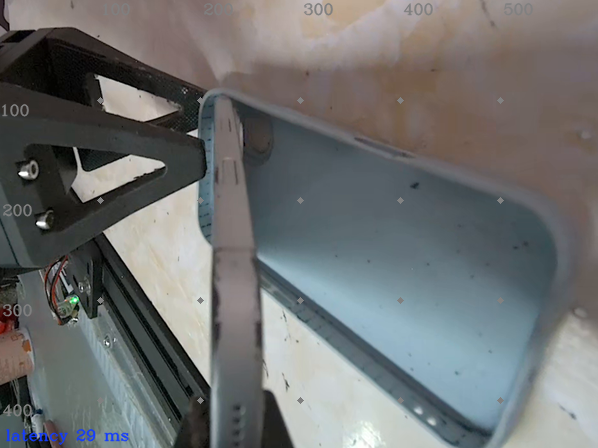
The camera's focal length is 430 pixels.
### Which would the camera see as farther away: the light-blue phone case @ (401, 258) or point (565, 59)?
light-blue phone case @ (401, 258)

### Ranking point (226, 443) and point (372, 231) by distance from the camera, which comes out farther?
point (372, 231)

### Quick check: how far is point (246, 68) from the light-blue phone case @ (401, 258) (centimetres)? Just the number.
9.9

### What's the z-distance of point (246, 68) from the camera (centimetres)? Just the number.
18.3

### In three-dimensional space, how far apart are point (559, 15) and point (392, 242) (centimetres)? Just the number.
7.2

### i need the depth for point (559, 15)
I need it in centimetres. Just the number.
10.5

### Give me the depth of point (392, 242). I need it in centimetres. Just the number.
14.7

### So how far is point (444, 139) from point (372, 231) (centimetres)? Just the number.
3.7

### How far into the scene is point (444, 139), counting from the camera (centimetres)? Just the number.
13.0

